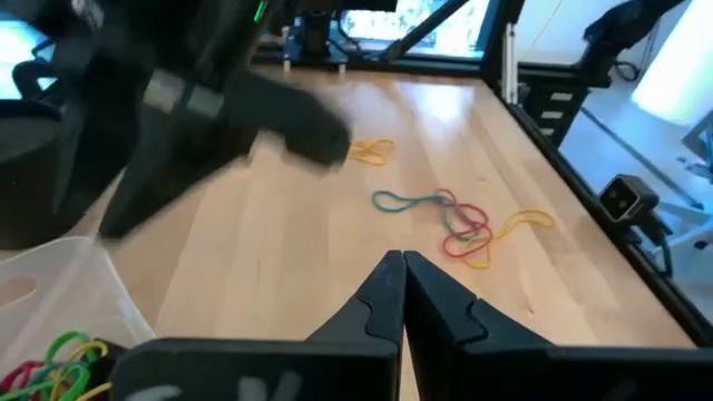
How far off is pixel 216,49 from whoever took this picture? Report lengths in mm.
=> 158 mm.
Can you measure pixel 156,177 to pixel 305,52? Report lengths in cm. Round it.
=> 61 cm.
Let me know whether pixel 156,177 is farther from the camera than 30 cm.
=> No.
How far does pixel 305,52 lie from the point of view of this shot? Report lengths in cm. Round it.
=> 70 cm.
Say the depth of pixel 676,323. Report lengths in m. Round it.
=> 0.34 m.
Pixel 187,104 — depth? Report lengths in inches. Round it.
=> 6 in.
